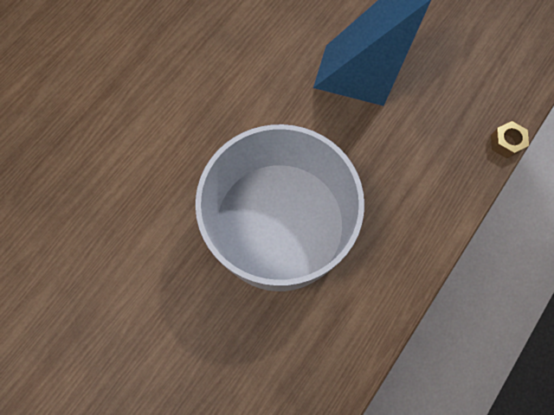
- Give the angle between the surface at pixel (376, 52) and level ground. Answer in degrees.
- 90°
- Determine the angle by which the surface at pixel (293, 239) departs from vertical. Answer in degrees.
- 90°
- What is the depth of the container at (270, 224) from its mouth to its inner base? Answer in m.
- 0.062 m
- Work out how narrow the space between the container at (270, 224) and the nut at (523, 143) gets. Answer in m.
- 0.144 m
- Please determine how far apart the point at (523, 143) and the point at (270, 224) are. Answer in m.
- 0.227 m
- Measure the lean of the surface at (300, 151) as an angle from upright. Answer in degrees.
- 3°
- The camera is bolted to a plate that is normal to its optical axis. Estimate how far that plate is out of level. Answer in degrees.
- 17°
